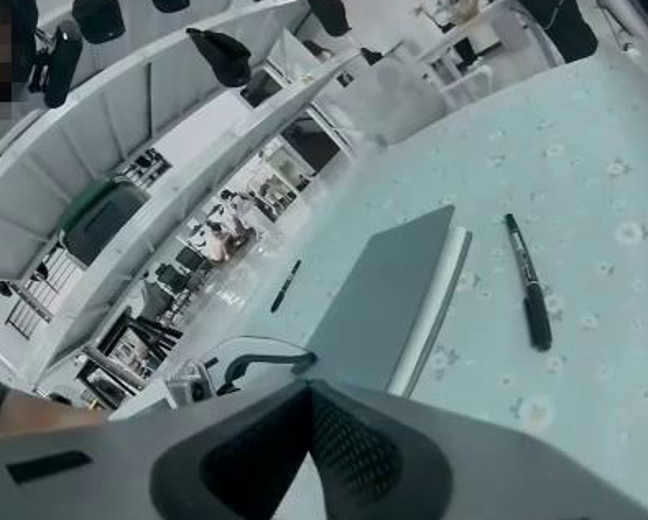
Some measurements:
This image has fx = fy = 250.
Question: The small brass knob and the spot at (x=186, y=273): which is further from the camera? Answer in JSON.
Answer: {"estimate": null}

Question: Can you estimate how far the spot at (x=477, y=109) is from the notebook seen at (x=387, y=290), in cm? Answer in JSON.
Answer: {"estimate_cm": 44}

